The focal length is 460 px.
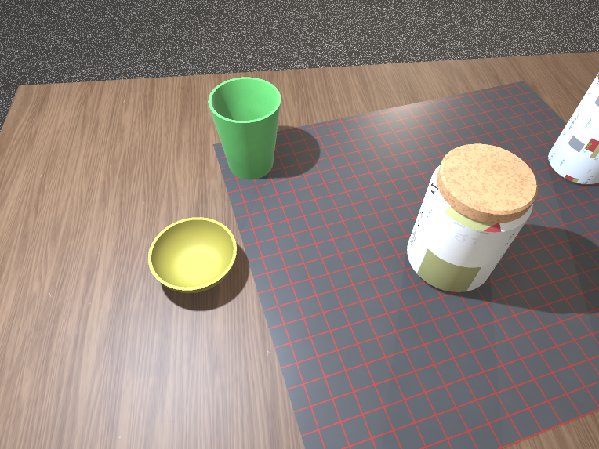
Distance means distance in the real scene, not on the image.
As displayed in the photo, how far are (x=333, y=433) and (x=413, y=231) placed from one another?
195mm

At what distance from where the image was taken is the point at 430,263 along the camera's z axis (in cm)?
41.9

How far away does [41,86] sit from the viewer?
2.042ft

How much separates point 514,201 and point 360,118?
0.934 feet

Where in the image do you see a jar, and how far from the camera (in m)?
(470, 216), 0.355 m

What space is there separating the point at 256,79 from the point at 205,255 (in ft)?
0.634

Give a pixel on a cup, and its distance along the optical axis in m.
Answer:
(247, 136), 0.462 m

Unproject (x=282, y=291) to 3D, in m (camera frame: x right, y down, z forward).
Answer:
(-0.016, 0.064, 0.439)

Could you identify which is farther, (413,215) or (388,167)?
(388,167)

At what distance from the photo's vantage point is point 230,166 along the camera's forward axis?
1.705ft

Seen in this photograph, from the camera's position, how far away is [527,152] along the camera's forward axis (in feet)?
1.837

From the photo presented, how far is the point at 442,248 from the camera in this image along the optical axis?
1.294 feet

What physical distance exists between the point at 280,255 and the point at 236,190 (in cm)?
10.1

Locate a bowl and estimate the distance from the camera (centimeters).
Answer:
(192,255), 45.8 centimeters

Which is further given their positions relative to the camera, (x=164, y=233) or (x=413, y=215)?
(x=413, y=215)

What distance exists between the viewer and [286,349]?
0.404 metres

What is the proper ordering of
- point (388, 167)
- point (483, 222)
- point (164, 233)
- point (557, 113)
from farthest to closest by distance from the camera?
point (557, 113), point (388, 167), point (164, 233), point (483, 222)

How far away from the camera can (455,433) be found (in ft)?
1.196

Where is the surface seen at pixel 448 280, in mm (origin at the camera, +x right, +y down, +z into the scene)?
(137, 51, 421)

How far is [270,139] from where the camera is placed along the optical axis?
0.483m
